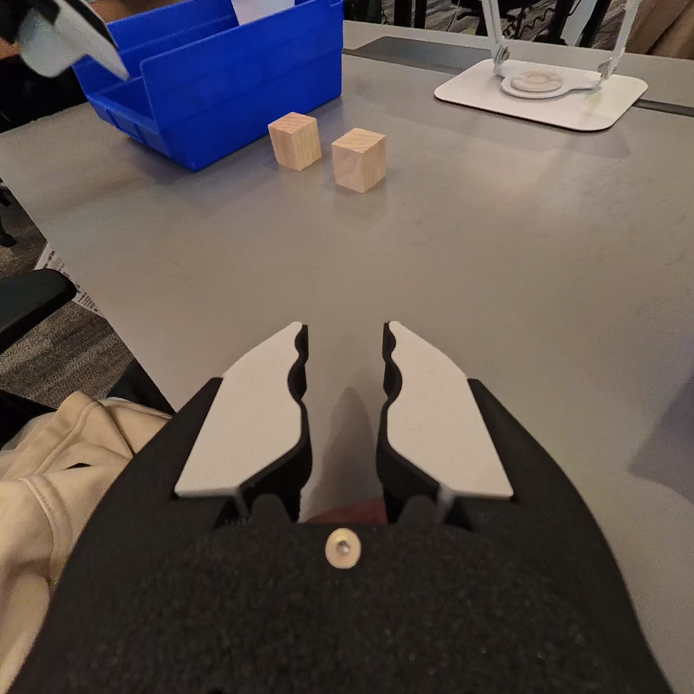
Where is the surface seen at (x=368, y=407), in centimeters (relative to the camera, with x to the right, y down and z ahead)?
(1.3, 3.7, 17.9)

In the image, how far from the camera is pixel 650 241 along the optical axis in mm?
230

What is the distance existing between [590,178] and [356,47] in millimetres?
546

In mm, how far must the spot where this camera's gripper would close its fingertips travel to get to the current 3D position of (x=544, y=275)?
176

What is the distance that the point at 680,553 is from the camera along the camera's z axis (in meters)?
0.13

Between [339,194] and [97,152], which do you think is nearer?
[339,194]

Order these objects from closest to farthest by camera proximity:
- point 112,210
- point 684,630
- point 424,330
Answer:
point 684,630 → point 424,330 → point 112,210

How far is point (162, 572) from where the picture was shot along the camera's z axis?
0.05m

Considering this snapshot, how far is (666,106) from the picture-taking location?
13.37 inches

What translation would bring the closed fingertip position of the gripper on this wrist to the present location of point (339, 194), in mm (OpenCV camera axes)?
(-7, -149, 160)

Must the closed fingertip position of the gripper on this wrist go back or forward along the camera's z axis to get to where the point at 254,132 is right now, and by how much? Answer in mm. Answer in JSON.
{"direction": "forward", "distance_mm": 234}

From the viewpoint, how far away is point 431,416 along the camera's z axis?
79 millimetres

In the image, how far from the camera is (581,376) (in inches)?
6.96

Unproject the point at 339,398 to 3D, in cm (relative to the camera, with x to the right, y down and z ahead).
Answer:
(-0.5, 3.3, 18.3)

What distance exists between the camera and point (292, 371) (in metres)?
0.10

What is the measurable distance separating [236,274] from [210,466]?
0.22 meters

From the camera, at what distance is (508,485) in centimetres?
6.3

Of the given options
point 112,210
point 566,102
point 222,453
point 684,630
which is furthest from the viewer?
point 566,102

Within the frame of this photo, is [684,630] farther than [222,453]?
Yes

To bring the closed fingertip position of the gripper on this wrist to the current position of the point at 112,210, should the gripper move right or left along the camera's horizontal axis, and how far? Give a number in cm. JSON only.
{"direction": "left", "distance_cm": 26.1}

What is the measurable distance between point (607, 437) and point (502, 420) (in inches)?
5.11

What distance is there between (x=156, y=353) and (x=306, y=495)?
15.1 cm

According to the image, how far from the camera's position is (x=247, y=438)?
7.3 centimetres

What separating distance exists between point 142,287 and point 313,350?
0.17 metres

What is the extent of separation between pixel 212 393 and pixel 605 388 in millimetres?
211

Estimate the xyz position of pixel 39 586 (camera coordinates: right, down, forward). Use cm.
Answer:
(-17.5, 13.6, 16.6)
